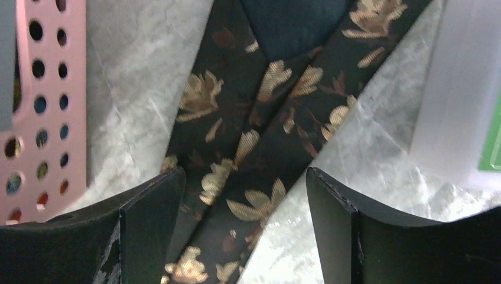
distance camera to the green label: 0.113 m
side offset from the fingertips to the pink perforated plastic basket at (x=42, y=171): left: 0.091 m
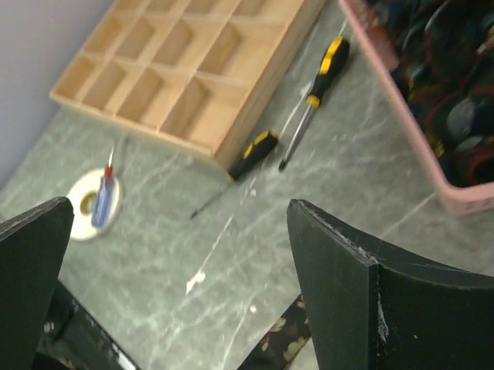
distance camera to the pink basket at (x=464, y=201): 0.296 m
side offset from the fingertips to the pink basket: right: 0.220 m
